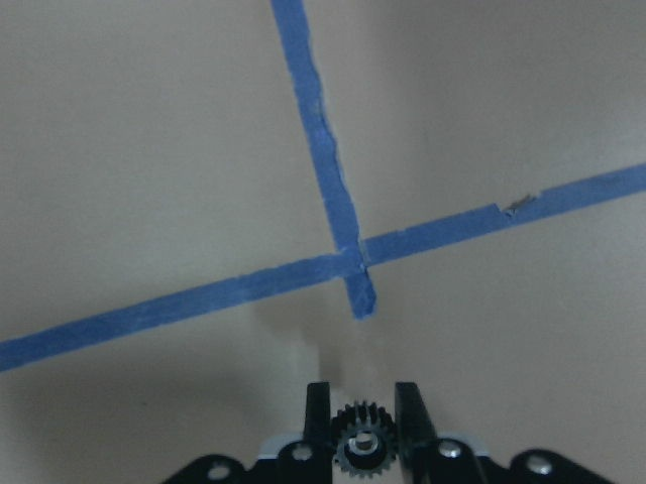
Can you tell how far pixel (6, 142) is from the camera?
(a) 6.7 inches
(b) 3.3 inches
a
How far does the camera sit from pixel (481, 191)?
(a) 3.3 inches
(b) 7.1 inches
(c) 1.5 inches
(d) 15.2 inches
b
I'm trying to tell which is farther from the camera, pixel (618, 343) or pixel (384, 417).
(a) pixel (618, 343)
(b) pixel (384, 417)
a
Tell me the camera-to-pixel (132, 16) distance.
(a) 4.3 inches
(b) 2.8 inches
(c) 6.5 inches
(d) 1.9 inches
c
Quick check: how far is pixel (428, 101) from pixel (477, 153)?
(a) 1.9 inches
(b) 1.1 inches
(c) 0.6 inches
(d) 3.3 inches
b
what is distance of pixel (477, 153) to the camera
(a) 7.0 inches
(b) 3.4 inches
a
